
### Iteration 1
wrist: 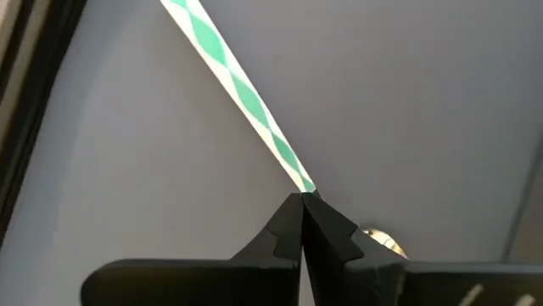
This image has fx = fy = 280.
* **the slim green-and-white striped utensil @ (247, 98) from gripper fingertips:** 0.051 meters

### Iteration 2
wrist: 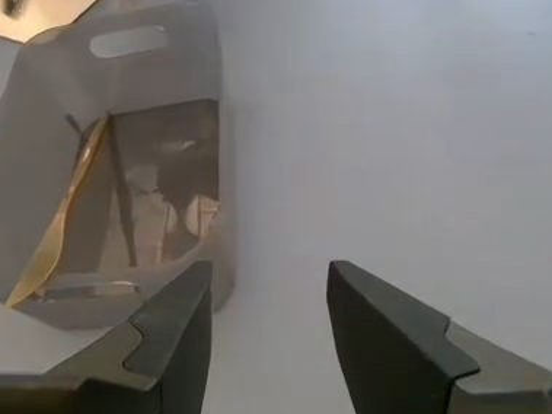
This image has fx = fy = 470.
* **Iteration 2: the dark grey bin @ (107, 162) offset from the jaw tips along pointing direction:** 0.240 meters
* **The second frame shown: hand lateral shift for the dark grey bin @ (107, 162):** Left 0.099 meters
